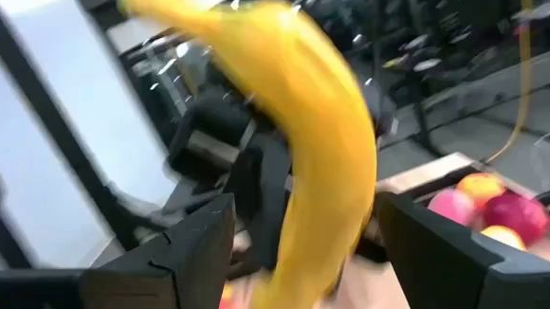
From the lens, the banana seen at 304,142 is about 10.2 cm away.
In the gripper's frame, the banana seen at 304,142 sits relative to its pointing line, up or down, at 2.2 cm up.
Measured sideways from the fingers, the position of the banana seen at 304,142 is 0.3 cm left.
